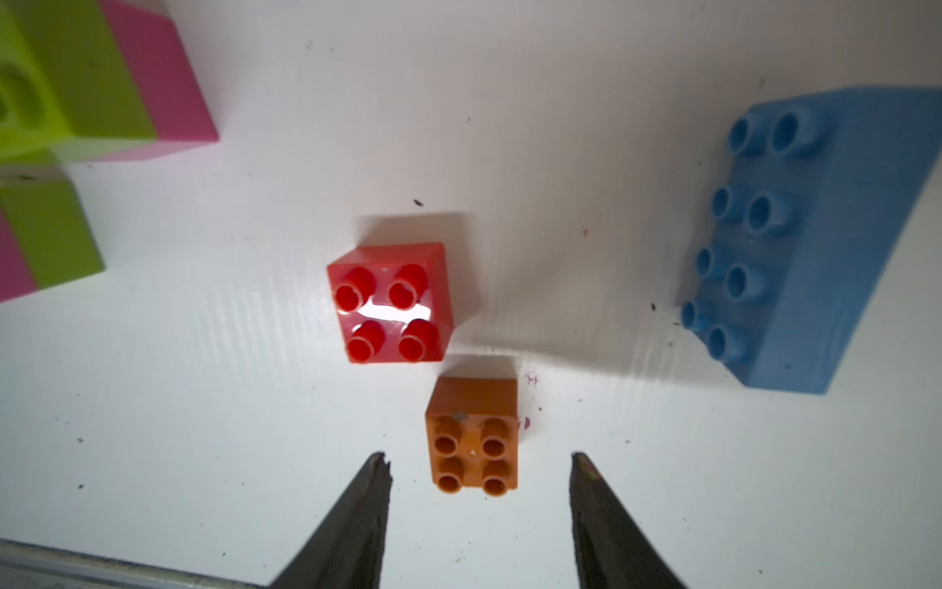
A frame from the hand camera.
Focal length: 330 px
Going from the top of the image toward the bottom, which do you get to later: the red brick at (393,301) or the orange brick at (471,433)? the orange brick
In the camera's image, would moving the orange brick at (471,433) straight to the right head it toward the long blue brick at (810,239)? yes
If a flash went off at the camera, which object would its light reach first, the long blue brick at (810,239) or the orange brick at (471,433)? the long blue brick
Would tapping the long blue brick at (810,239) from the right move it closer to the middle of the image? yes
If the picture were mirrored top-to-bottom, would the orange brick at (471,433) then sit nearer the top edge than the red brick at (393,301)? yes
